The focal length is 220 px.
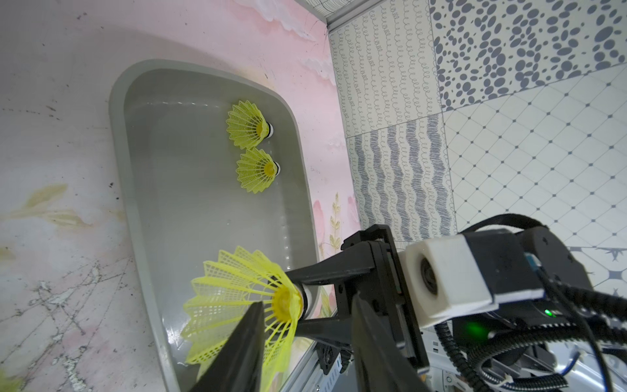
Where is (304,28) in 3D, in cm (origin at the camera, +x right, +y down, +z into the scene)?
(-1.0, -37.9, 54.8)

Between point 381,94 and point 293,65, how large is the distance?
315mm

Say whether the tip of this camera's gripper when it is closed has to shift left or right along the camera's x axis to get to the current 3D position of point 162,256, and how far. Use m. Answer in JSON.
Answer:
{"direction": "left", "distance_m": 0.166}

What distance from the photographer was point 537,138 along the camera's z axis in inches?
19.87

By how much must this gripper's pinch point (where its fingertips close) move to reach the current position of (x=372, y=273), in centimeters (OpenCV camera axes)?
(5.0, 1.0, 7.6)

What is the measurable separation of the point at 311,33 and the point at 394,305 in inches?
24.60

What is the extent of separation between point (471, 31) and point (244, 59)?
0.550 metres

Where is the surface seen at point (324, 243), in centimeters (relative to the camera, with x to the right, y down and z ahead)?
(3.9, 12.1, 53.5)

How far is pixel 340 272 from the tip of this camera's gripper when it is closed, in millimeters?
74

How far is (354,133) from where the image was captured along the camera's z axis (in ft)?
2.456

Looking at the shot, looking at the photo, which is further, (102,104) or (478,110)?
(478,110)

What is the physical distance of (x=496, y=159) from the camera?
55.4cm

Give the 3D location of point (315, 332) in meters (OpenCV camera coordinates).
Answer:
(0.005, 0.088, 0.146)

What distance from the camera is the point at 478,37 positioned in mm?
527

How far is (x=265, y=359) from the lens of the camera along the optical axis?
8.8 centimetres

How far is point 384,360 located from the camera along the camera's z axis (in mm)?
64

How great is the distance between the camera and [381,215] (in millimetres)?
754

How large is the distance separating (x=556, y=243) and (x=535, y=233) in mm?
29

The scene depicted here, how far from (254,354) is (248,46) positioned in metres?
0.436

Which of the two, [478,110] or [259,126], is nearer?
[259,126]

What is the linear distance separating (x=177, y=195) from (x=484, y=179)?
693 millimetres

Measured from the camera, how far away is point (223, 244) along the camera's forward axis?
31.4 cm

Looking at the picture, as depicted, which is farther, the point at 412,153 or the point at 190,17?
the point at 412,153

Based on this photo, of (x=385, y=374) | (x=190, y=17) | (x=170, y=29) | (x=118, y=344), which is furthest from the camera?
(x=190, y=17)

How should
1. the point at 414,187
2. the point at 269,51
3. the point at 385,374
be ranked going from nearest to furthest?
the point at 385,374 → the point at 269,51 → the point at 414,187

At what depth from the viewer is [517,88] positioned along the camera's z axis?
50.7 cm

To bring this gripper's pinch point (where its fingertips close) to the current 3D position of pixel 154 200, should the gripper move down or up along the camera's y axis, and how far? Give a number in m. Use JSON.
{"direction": "up", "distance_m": 0.040}
